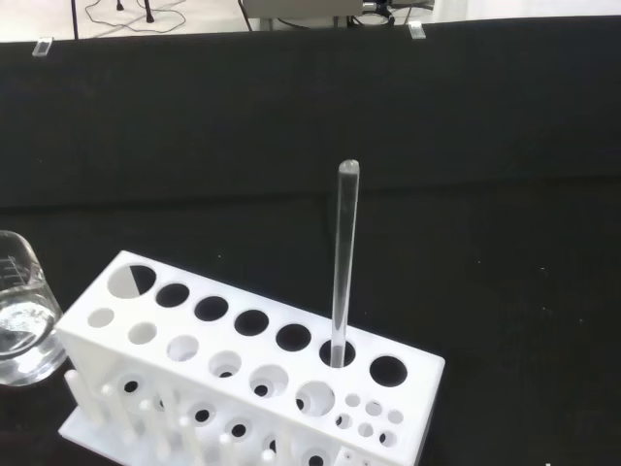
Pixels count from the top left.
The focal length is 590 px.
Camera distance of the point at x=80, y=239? Around 541 mm.
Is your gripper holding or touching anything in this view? No gripper is visible in the view, and nothing can be seen being held.
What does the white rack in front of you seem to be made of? White plastic
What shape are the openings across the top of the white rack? Round holes
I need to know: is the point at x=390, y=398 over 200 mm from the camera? Yes.
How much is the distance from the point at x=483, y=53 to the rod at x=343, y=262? Straight line: 603 mm.
